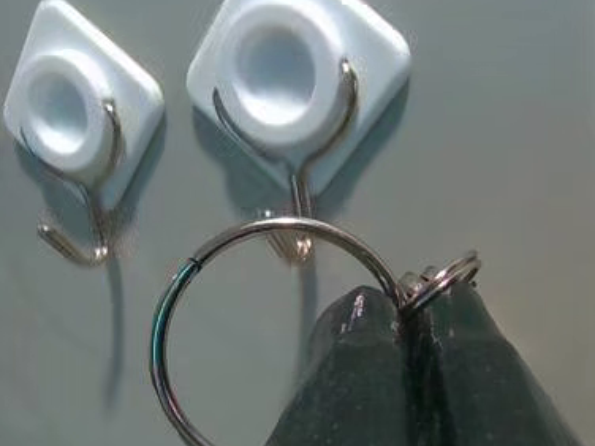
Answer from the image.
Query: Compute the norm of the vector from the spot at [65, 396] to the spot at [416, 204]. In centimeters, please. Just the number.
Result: 13.2
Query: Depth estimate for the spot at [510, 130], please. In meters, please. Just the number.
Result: 0.118
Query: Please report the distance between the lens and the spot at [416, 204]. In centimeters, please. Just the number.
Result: 13.0
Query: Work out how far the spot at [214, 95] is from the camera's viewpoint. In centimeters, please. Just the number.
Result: 14.0
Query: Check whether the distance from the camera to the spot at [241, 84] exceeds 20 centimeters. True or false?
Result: False.
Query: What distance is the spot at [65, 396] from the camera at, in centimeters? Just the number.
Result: 19.9
